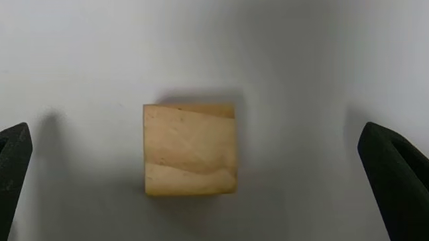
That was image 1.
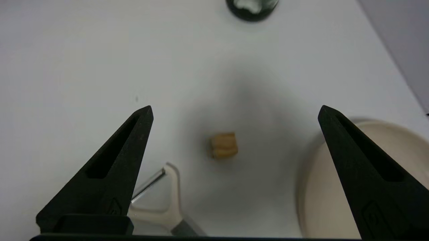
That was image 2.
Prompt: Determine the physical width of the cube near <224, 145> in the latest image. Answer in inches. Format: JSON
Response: {"result_in": 1.3}

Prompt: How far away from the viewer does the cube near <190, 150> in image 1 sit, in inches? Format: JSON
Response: {"result_in": 4.9}

